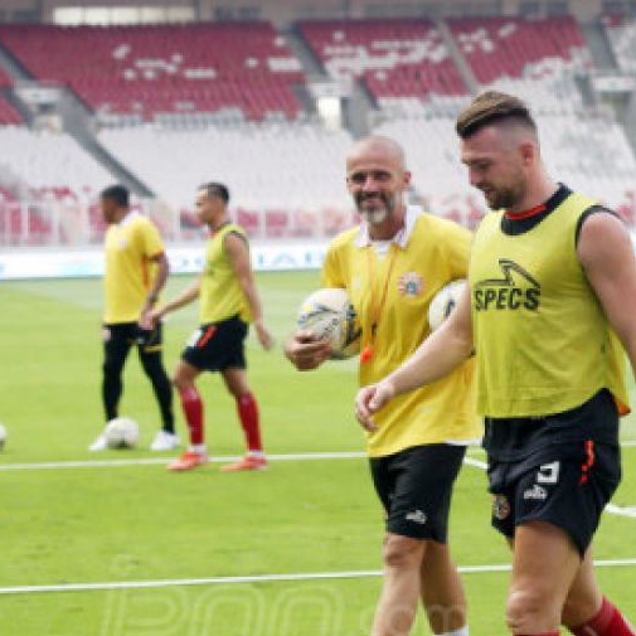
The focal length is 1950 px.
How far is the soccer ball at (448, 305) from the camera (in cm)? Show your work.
Edge pixels: (464, 280), (429, 326)
Actual span ~ 23.2 cm
Span in the image = sqrt((464 - 429)**2 + (326 - 280)**2) = 58 px
Depth = focal length * actual span / span in the image = 1950 * 23.2 / 58 = 780.0 cm
